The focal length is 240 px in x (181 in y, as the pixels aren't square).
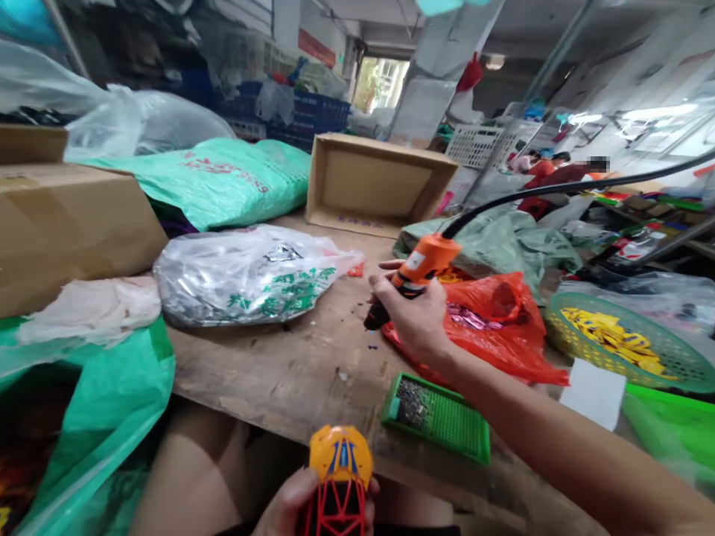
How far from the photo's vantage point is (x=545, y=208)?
3.009m

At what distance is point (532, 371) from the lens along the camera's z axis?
31.3 cm

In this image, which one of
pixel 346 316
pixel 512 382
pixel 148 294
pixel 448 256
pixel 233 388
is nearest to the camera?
pixel 448 256

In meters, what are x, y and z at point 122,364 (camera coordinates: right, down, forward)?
(-0.332, 0.181, 0.316)

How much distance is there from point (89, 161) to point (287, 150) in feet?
2.146

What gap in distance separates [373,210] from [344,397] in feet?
2.950

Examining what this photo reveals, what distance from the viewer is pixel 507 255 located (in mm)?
632

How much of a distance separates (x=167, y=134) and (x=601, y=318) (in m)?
1.414

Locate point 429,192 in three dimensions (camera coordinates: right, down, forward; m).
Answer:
(0.232, -0.329, 0.786)

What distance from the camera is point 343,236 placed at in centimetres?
78.7

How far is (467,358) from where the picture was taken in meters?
0.251

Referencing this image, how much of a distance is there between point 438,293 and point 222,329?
0.373 m

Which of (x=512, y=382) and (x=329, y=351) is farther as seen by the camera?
(x=329, y=351)

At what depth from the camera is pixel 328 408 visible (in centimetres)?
33.5

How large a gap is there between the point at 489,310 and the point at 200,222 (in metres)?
0.631

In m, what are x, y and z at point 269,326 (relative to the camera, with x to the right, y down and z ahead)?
(-0.164, 0.145, 0.430)

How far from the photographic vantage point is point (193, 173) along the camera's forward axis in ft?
1.788

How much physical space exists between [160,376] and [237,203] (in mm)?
487

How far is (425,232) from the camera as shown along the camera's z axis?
595 millimetres

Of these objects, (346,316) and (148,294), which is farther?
(346,316)

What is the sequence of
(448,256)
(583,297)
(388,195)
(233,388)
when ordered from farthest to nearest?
(388,195) > (583,297) > (233,388) > (448,256)

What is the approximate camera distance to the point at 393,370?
411 millimetres
